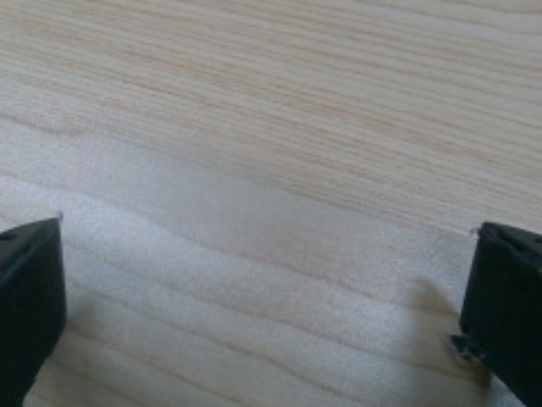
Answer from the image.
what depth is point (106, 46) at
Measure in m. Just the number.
0.136
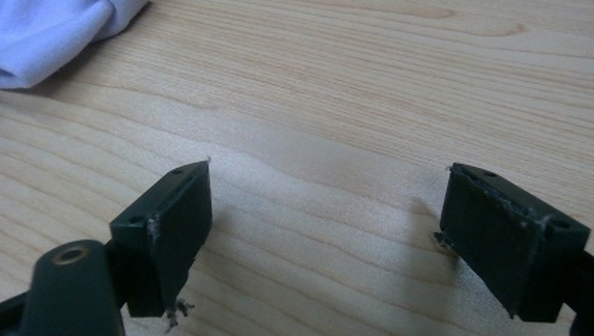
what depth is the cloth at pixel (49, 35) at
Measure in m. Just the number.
0.123
